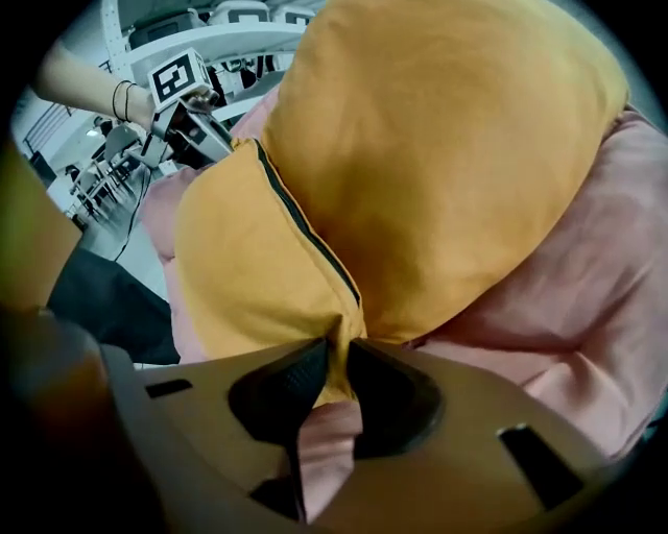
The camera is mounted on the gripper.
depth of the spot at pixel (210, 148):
133 mm
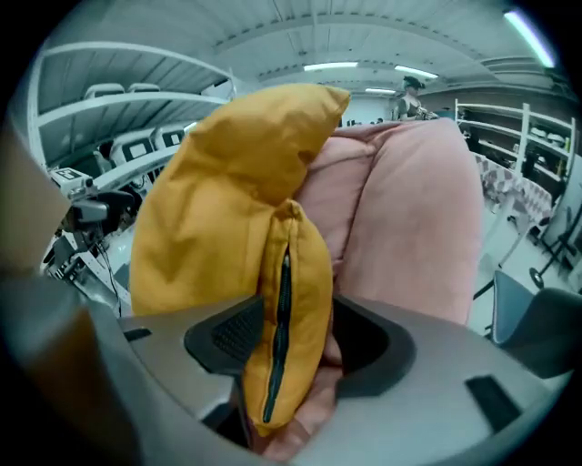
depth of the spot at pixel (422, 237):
94 mm
